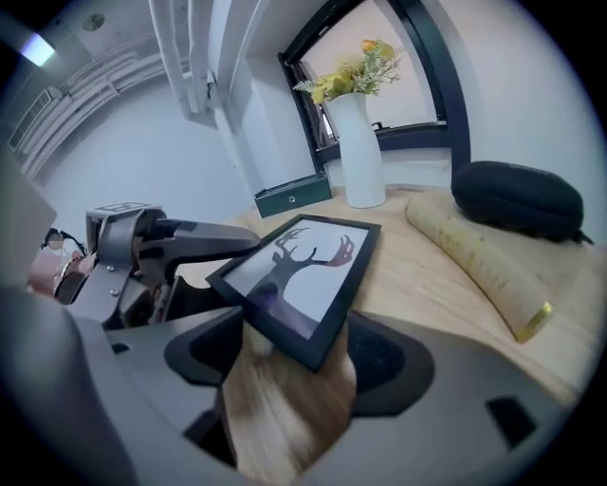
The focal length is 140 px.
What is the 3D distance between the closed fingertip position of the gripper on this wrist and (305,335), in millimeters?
31

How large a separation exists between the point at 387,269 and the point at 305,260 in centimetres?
9.1

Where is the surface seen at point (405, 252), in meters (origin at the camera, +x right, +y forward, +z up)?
(0.130, 0.151, -0.014)

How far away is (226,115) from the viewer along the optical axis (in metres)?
1.083

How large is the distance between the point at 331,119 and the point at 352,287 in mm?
1206

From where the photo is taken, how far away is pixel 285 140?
2.840 ft

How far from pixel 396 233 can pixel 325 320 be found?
165 mm

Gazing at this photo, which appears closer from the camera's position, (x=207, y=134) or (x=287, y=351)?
(x=287, y=351)

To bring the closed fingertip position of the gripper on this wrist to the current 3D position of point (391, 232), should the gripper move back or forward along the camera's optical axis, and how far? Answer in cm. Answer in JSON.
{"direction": "forward", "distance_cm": 8.8}

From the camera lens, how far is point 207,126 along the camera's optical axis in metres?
1.282

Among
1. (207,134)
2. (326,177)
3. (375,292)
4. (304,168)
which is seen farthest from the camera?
(207,134)

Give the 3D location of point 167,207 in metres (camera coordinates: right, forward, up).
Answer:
(-1.601, 1.369, 0.418)

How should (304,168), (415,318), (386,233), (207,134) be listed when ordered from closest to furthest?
(415,318) < (386,233) < (304,168) < (207,134)

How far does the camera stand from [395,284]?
12.3 cm

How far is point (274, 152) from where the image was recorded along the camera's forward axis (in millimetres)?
922

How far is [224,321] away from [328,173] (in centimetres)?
113.8

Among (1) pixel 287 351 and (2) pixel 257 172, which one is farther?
(2) pixel 257 172

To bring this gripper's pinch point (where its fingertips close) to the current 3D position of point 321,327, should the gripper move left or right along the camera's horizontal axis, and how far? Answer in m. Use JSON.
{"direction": "right", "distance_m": 0.026}

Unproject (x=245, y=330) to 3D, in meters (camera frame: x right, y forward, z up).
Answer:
(-0.055, 0.130, -0.092)

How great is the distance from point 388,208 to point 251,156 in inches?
61.30

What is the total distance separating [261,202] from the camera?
1.468ft

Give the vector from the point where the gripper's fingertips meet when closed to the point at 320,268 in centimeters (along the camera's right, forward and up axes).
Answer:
(2.7, 2.7, 2.8)

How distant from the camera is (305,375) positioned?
0.082 metres

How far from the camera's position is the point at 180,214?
4.815 ft

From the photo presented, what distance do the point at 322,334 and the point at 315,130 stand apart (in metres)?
1.159

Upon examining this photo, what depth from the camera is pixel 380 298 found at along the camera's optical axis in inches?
4.61
